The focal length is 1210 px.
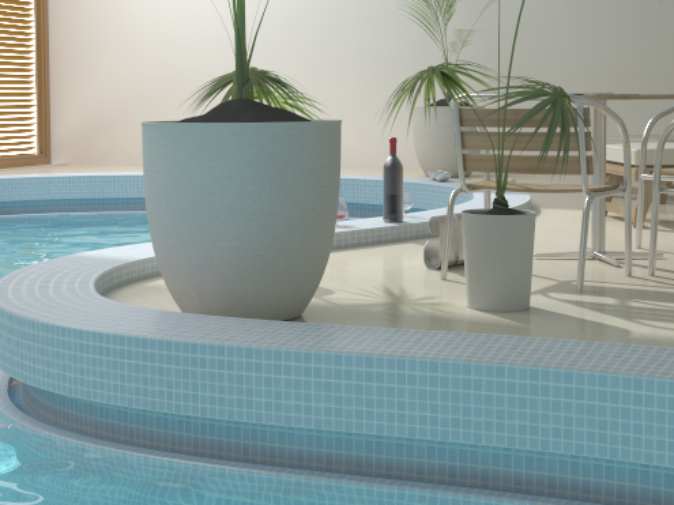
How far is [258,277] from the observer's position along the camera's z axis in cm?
375

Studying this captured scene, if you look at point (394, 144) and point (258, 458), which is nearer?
point (258, 458)

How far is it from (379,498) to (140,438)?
0.78 m

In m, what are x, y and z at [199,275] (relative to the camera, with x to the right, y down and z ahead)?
(-0.43, 0.07, 3.77)

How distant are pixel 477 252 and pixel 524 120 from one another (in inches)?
21.5

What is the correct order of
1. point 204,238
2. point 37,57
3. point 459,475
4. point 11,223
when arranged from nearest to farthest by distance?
point 459,475, point 204,238, point 11,223, point 37,57

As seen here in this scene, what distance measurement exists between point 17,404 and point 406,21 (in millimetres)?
8978

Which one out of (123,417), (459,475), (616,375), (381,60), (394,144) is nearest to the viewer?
(616,375)

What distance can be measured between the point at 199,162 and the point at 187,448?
872 mm

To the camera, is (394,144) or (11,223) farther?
(11,223)

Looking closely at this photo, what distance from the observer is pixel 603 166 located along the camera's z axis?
5435 millimetres

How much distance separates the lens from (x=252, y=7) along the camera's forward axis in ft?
41.6

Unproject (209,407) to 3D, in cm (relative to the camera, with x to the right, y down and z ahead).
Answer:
(-34, 41, 320)

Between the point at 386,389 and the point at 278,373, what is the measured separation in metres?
0.28

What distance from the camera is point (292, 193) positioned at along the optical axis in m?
3.72

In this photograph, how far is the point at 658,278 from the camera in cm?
493

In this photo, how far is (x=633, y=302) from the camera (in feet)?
14.2

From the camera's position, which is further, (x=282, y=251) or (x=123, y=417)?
(x=282, y=251)

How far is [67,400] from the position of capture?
11.8 feet

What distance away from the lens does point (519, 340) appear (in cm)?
324

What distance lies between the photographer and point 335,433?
3214 mm

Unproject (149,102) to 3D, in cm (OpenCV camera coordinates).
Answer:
(-208, -166, 1320)

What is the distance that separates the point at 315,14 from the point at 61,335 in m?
9.48
